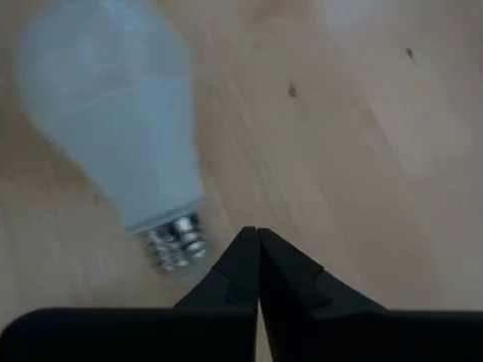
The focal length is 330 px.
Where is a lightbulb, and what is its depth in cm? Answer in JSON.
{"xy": [104, 65], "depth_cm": 10.7}
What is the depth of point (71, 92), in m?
0.11
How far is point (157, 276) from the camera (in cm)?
13.0
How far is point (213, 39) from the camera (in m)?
0.17
